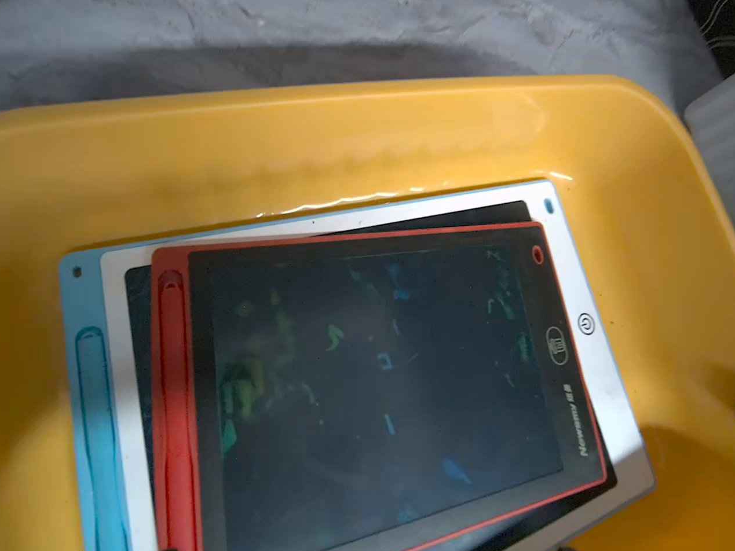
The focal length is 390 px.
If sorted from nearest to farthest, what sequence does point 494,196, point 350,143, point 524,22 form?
point 350,143, point 494,196, point 524,22

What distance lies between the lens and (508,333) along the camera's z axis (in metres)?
0.238

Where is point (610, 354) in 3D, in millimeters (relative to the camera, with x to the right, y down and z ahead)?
(173, 52, 275)

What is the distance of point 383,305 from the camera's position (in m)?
0.213

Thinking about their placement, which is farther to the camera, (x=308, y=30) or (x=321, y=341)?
(x=308, y=30)

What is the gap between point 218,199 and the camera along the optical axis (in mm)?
203

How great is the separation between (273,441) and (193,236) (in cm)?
10.5

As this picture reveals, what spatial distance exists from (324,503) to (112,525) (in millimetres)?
90

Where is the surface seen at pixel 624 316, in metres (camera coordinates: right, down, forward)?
(0.190, 0.028, 0.285)

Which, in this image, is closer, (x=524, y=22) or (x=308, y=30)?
(x=308, y=30)

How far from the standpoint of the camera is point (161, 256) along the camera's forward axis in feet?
0.591

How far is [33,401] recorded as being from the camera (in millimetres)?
176

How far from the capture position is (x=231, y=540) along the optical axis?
0.172 m

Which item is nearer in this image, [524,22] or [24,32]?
[24,32]

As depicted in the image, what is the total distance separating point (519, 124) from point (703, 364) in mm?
195

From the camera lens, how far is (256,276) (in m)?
0.194

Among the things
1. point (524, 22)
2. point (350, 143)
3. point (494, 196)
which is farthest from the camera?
point (524, 22)

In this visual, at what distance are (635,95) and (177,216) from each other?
0.275 meters

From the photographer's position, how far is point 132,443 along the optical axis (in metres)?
0.174

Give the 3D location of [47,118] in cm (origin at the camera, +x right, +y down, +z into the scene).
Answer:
(-11.1, -5.1, 13.5)

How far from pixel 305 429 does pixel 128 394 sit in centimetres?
8.1

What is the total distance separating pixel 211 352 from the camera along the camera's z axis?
18.2cm

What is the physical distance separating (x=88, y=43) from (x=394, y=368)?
255 mm
